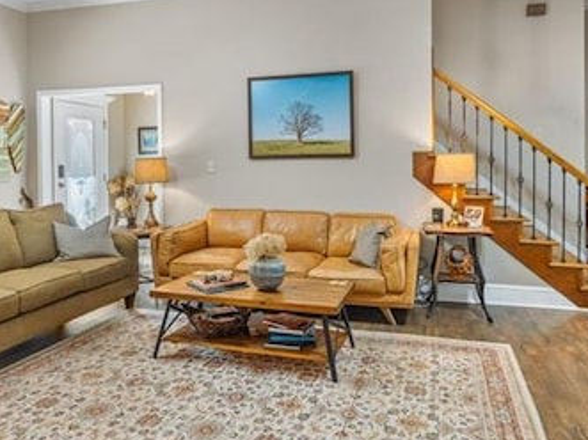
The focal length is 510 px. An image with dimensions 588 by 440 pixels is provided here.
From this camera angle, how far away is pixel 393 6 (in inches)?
179

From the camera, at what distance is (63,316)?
3695 mm

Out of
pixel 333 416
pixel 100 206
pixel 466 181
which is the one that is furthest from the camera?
pixel 100 206

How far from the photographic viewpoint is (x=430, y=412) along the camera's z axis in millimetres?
2673

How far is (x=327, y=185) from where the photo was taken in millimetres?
4928

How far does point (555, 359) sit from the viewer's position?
3.37 meters

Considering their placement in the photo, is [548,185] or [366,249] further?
[548,185]

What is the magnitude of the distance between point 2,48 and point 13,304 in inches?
136

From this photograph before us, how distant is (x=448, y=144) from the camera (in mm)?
5157

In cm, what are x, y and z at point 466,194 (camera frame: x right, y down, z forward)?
(158, -25, 469)

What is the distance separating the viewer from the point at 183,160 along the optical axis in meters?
5.33

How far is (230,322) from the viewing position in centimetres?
326

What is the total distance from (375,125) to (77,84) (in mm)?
3319

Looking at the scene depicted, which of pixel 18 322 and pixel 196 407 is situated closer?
pixel 196 407

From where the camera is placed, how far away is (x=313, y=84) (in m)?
4.81

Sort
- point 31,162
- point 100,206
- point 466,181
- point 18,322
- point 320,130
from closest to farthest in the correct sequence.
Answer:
point 18,322 < point 466,181 < point 320,130 < point 31,162 < point 100,206

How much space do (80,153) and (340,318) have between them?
4430 mm

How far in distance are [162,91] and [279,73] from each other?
131 centimetres

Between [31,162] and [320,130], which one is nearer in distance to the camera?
[320,130]

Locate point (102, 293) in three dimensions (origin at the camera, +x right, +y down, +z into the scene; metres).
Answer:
(-1.51, 0.56, 4.10)

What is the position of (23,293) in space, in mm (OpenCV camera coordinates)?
(-1729, 460, 3345)

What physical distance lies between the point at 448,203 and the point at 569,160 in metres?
1.53

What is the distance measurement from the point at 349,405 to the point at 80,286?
222 centimetres
